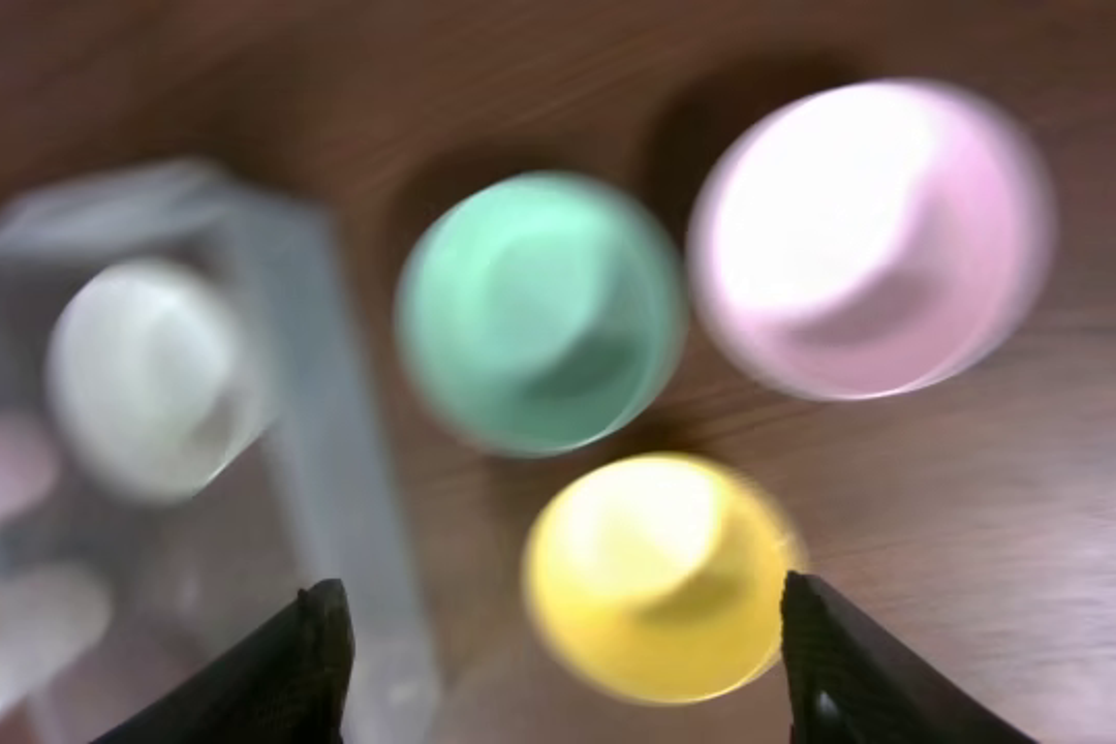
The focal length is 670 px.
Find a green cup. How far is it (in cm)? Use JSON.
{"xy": [540, 302], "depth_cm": 33.9}
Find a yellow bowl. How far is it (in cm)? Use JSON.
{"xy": [664, 550], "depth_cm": 34.6}
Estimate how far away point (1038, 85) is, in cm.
27.4
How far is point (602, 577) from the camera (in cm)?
35.5
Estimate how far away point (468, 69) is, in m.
0.330
